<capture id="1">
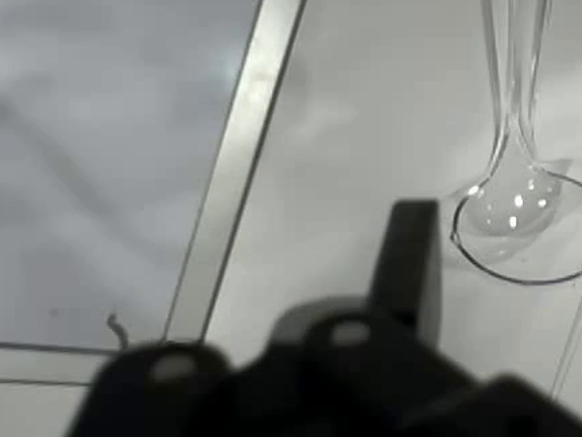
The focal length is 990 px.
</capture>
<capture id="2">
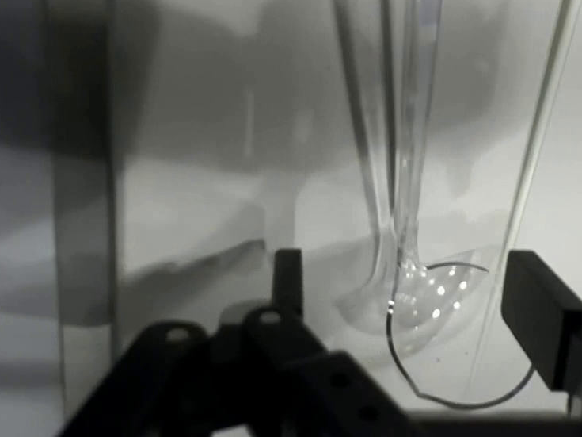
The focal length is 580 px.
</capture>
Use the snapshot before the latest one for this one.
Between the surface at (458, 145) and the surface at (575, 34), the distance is 6 centimetres.
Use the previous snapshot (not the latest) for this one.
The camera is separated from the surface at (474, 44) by 34 centimetres.
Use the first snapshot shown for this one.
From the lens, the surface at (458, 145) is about 35 centimetres away.
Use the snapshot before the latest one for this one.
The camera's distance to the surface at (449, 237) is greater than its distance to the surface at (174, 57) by 6 centimetres.
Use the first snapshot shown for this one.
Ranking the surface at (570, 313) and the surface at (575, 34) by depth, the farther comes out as the surface at (570, 313).
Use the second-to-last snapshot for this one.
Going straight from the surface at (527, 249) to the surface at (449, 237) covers 4 centimetres.
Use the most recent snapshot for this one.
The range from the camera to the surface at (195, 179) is 15 centimetres.
